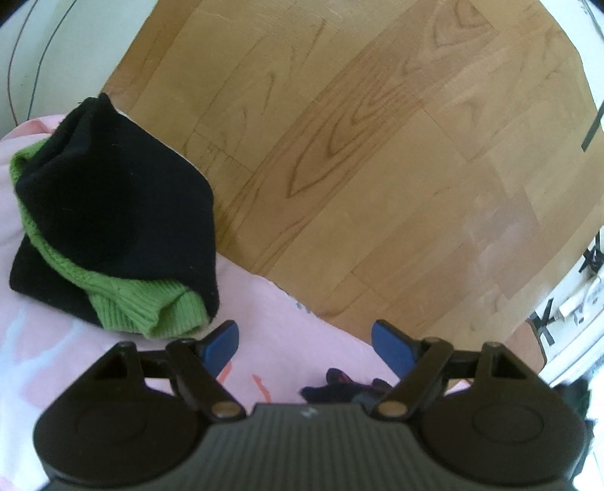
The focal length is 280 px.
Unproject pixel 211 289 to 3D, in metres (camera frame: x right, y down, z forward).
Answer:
(-0.072, 0.023, 0.200)

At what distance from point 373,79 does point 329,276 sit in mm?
247

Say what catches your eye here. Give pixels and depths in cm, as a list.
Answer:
- pink printed cloth (272, 317): 31.1 cm
- light wooden plank floor (378, 151): 29.0 cm

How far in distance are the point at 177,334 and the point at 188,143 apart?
217 mm

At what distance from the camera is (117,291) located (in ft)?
0.483

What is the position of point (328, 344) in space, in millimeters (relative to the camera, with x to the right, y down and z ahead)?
(26, 111, 353)

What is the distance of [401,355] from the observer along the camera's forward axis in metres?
0.109

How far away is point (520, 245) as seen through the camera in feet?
1.134

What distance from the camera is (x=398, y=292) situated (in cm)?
38.6

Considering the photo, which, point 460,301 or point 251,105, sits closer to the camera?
point 251,105

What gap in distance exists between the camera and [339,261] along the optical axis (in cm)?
36.1

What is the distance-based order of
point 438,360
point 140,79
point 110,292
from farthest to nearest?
point 140,79 > point 110,292 > point 438,360

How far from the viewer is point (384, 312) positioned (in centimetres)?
40.1

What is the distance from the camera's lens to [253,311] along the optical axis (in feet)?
0.967

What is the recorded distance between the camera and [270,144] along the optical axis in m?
0.286

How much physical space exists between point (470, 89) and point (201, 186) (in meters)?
0.312

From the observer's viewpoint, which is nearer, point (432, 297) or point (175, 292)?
point (175, 292)

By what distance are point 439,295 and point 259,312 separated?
10.39 inches
